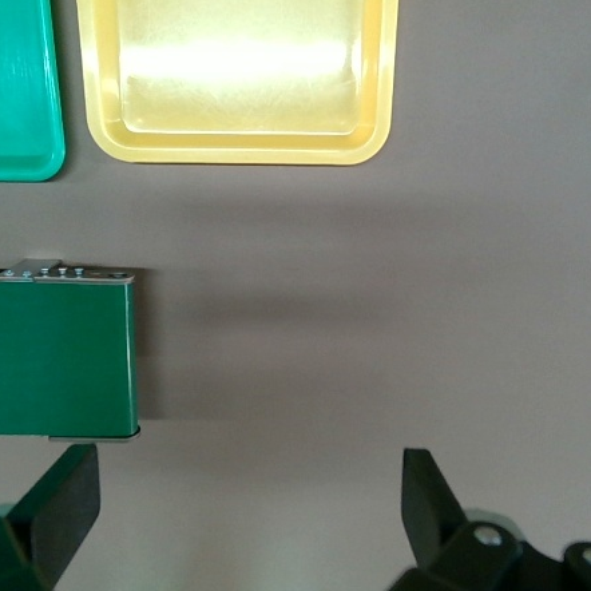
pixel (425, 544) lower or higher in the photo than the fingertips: lower
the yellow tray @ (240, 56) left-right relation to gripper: left
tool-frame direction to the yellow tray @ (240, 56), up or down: up
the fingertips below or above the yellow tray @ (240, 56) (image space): below
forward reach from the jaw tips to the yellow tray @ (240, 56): 325 mm
